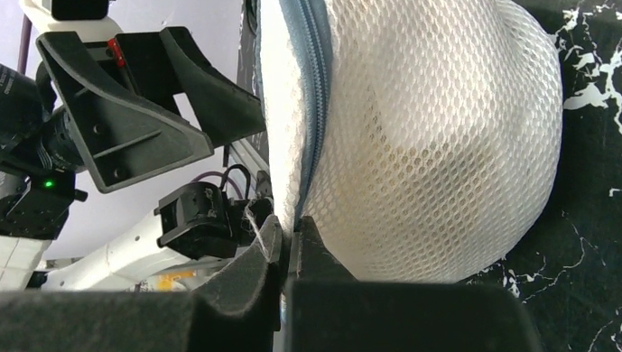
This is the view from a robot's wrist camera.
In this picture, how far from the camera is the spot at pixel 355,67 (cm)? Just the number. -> 12
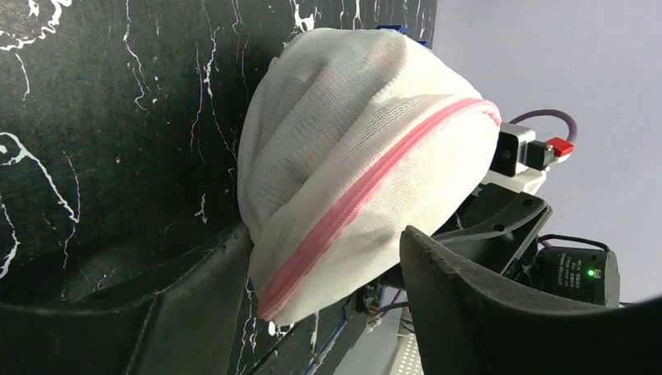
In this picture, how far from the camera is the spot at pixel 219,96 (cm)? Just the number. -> 18
